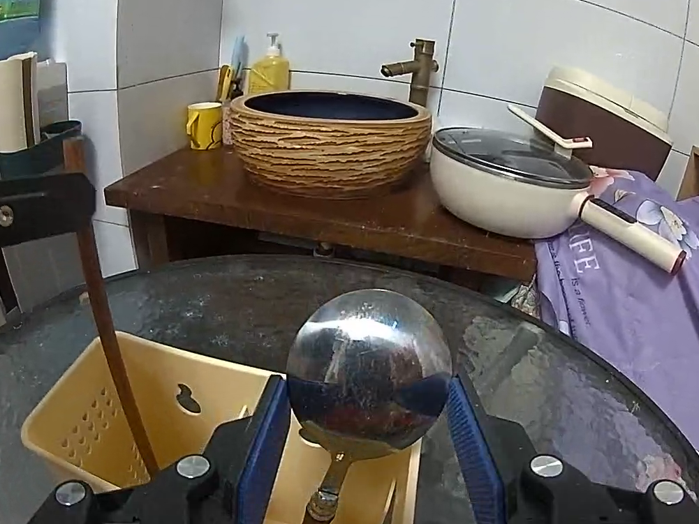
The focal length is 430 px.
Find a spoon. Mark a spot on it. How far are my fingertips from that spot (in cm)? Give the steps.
Where the fingertips would meet: at (370, 391), depth: about 12.9 cm
Spoon: at (369, 369), depth: about 11.1 cm
Forward = object depth - fingertip depth = 11.1 - 12.9 = -1.8 cm
Right of the fingertips: about -0.1 cm
Down from the fingertips: about -1.1 cm
Total distance = sqrt(forward^2 + right^2 + down^2) = sqrt((-1.8)^2 + (-0.1)^2 + (-1.1)^2) = 2.1 cm
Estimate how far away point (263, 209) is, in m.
0.670
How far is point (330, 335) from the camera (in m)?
0.115
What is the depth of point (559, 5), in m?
0.787
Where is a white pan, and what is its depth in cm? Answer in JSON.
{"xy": [505, 183], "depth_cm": 58.6}
